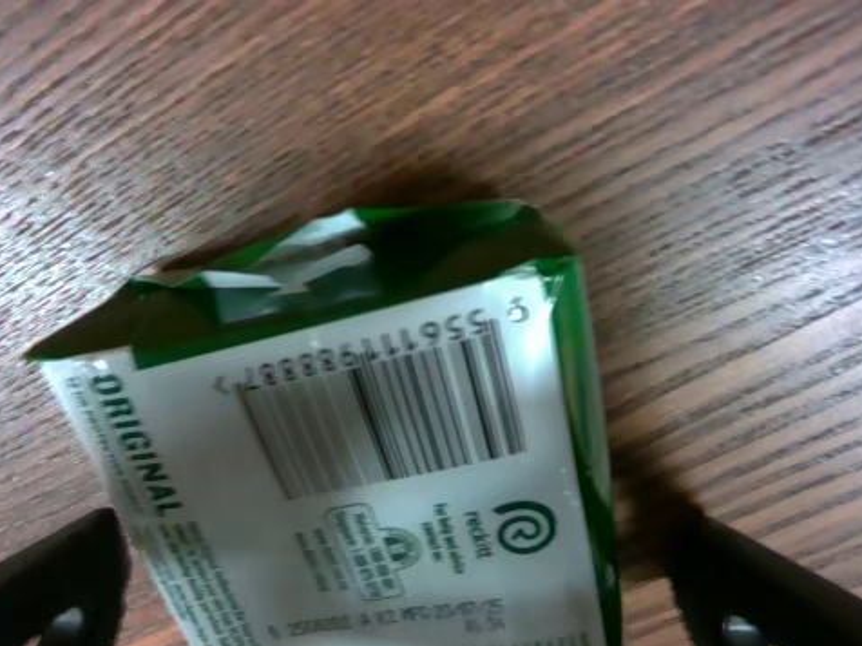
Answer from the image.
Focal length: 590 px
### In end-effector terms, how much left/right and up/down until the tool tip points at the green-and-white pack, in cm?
0.8 centimeters to the left; 4.2 centimeters up

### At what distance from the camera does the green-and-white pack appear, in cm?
About 5.6 centimeters

